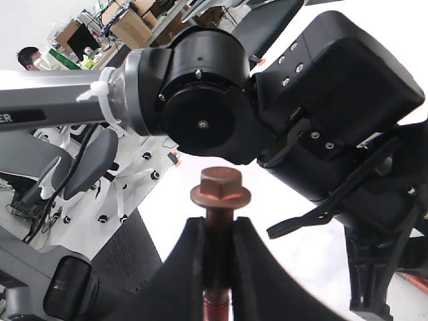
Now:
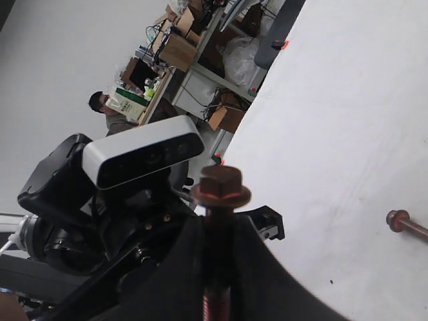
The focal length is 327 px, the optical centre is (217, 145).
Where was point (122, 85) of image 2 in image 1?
[54, 46]
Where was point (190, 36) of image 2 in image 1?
[148, 17]
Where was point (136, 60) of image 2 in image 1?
[78, 24]
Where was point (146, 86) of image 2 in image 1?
[85, 55]
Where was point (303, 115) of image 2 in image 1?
hidden
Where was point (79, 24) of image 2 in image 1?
out of view
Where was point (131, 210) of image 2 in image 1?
moved
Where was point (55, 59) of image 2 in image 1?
out of view
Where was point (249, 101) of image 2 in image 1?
hidden
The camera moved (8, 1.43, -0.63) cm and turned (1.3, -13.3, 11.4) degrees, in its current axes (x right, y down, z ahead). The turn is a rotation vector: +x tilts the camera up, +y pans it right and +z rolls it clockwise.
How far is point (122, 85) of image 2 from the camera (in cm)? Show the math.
In image 1: (54, 46)
Lens distortion: small
With the camera's turn undone = (54, 46) rotated by (-1.3, 13.3, -11.4) degrees = (127, 86)
Parallax in x = 127 - 122 = 5 px, too small to triangulate
Depth by eye ≈ 323.9 cm
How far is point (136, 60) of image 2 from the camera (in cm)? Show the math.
In image 1: (78, 24)
Lens distortion: small
With the camera's turn undone = (78, 24) rotated by (-1.3, 13.3, -11.4) degrees = (143, 61)
Parallax in x = 143 - 136 = 7 px, too small to triangulate
Depth by eye ≈ 298.4 cm
